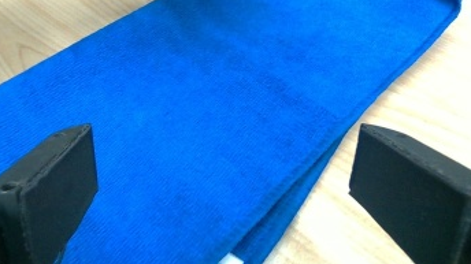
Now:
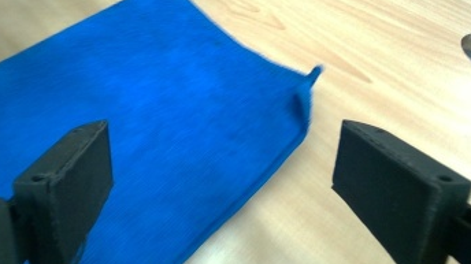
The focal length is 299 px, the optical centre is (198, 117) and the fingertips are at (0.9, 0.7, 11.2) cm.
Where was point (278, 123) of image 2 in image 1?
[427, 11]
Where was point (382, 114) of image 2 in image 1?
out of view
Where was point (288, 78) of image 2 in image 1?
out of view
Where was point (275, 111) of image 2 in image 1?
[422, 4]
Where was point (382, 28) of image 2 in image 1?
out of view
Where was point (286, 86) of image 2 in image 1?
out of view
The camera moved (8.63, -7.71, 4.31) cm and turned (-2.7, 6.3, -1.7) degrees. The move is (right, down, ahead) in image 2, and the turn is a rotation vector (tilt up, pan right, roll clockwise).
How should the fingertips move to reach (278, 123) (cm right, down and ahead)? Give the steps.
Same point in image 1: (427, 11)
Lens distortion: small
With the camera's turn undone = (427, 11) rotated by (2.7, -6.3, 1.7) degrees = (385, 9)
Parallax in y = 9 - 123 = -114 px
Pixels from centre = 9 - 117 = -108 px
Depth = (focal length * move down - pixels from centre * move ahead) / parallax = (299 * (-7.71) - (-108) * 4.31) / (-114) = (-2305.29 - (-465.48)) / (-114) = -1839.81 / (-114) = 16.1 cm
Right of the camera = (x - centre x) * depth / focal length = (278 - 198) * 16.1 / 299 = 4.3 cm
Down from the camera = (y - centre y) * depth / focal length = (123 - 117) * 16.1 / 299 = 0.3 cm
Offset = (right, down, depth) - fingertips = (4.3, 0.3, 16.1) - (0.9, 0.7, 11.2) = (3.4, -0.4, 4.9) cm
Would the fingertips close on that exact spot? no
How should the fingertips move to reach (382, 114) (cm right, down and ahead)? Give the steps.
Same point in image 1: out of view, so can't triangulate
Depth: about 19.0 cm
Right of the camera: about 11.9 cm
Down from the camera: about -0.2 cm
Offset = (right, down, depth) - fingertips = (11.9, -0.2, 19.0) - (0.9, 0.7, 11.2) = (11.0, -0.9, 7.8) cm
Would the fingertips close on that exact spot? no
